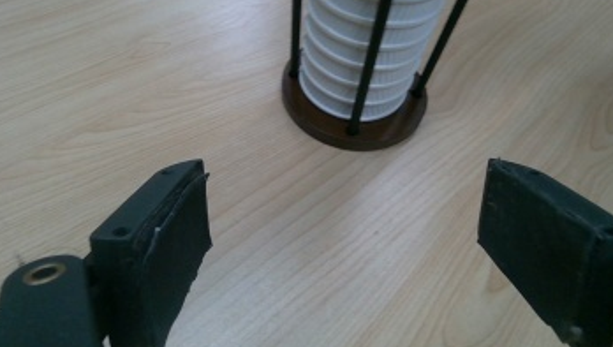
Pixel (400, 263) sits 21.9 cm from the camera.
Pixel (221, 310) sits 19.5 cm from the camera.
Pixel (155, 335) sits 7.0 cm from the camera.
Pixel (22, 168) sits 22.7 cm from the camera.
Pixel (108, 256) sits 6.4 cm from the camera.
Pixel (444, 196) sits 24.7 cm from the camera.
